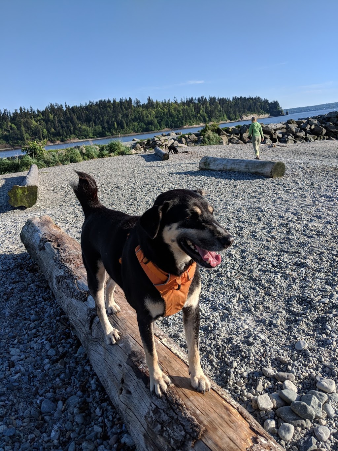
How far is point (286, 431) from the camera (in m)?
2.352
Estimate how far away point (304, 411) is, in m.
2.492
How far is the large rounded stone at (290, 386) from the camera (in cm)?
280.7
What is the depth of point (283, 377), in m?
2.908
